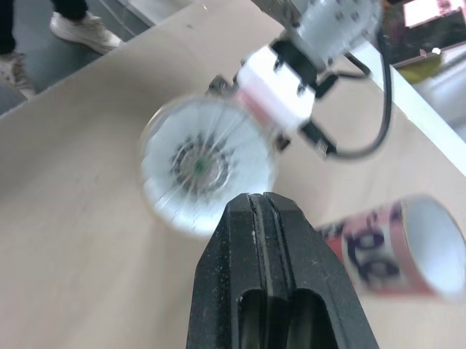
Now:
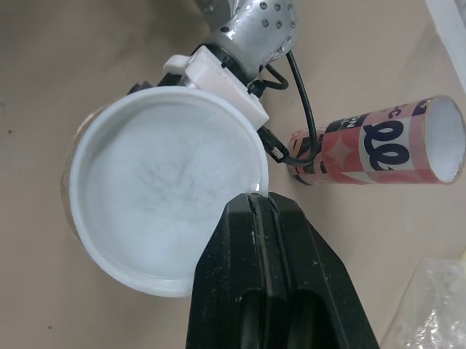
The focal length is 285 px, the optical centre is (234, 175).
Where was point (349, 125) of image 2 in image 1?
[330, 232]
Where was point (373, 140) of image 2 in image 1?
[356, 250]
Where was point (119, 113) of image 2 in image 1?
moved
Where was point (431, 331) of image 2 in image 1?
out of view
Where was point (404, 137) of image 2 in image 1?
[387, 247]
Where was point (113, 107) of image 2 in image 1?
moved
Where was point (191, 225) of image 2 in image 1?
out of view
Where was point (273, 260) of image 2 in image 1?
on the gripper
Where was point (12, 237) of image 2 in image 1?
out of view
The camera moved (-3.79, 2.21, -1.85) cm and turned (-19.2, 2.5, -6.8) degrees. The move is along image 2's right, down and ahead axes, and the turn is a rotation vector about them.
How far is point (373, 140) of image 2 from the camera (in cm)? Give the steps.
In image 1: (356, 250)
Lens distortion: small
With the camera's turn undone = (356, 250) rotated by (19.2, -2.5, 6.8) degrees = (334, 165)
Parallax in x = 334 - 373 = -39 px
Pixels from centre = 334 - 234 = 100 px
Depth = (focal length × move right - pixels from centre × move ahead) / parallax = (285 × (-3.79) - 100 × (-1.85)) / (-39) = (-1080.15 - (-185)) / (-39) = -895.15 / (-39) = 23.0 cm
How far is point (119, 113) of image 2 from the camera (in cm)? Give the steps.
In image 1: it moved, so can't triangulate
Estimated depth ≈ 9.7 cm
